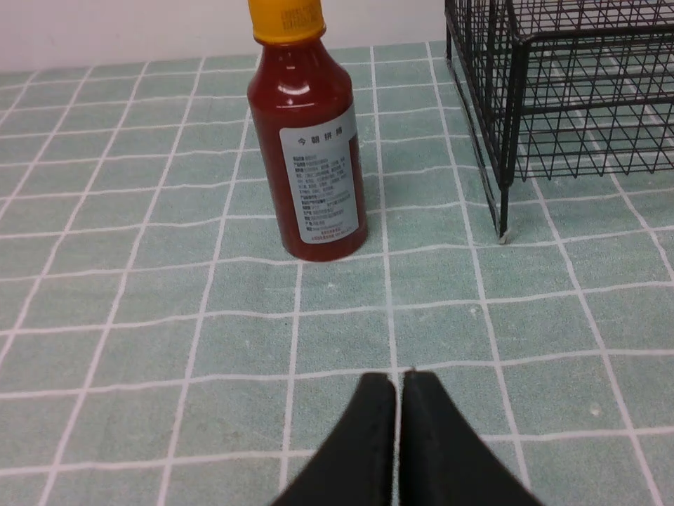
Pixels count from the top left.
**Question:** Has the spot at pixel (x=41, y=328) got more than 20 cm of space between it and the camera? Return a boolean.
**Answer:** True

**Question:** Checking: how far is the spot at pixel (x=646, y=238) from my camera right now (cm)? Roughly is fine. Just the number.
**Answer:** 35

**Question:** depth from camera for the spot at pixel (x=268, y=287)
(in cm) Roughly is fine. Just the number.
**Answer:** 34

**Question:** Compute the depth of the spot at pixel (x=414, y=220) in camera coordinates. (in cm) Roughly is fine. Just the number.
**Answer:** 38

**Question:** I want to know how far the spot at pixel (x=268, y=287) is from the spot at pixel (x=229, y=298). (in cm) Roughly is fine. Just the number.
**Answer:** 2

**Question:** Camera distance of the spot at pixel (x=229, y=298) (cm)? Roughly is fine. Just the number.
**Answer:** 33

**Question:** How far does the spot at pixel (x=234, y=28) lie from the point of view of this shot (cm)? Roughly is fine. Just the number.
**Answer:** 56

